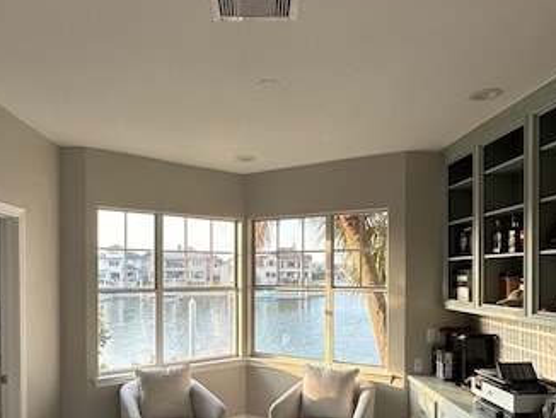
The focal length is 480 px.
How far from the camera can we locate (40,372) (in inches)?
135

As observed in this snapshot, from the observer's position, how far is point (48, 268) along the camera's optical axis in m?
3.72

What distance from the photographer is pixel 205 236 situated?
4.88 meters

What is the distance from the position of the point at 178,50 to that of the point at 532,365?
2820 millimetres

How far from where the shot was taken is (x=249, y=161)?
458 cm

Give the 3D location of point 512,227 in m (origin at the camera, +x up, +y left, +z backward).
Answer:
(-0.15, -1.56, -3.26)

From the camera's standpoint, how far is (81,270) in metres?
3.96

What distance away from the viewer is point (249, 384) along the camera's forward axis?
190 inches

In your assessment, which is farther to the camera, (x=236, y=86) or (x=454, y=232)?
(x=454, y=232)

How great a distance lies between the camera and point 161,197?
14.8 ft

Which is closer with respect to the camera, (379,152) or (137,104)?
(137,104)

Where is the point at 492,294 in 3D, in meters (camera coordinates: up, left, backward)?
(-0.65, -1.58, -3.54)

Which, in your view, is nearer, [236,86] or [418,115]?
[236,86]

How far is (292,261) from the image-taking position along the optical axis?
486cm

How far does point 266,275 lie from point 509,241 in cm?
242

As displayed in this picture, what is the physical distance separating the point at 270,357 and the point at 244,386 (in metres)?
0.44

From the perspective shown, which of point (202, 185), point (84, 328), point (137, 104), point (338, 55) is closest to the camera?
point (338, 55)

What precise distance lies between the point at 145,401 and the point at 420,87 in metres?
3.00

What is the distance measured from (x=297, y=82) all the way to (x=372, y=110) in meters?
0.71

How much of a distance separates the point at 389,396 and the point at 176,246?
2427mm

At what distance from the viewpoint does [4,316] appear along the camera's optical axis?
318 centimetres

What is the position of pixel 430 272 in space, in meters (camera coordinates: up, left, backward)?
(-0.57, -1.32, -4.16)

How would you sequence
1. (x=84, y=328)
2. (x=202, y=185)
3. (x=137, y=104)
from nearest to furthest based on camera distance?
1. (x=137, y=104)
2. (x=84, y=328)
3. (x=202, y=185)
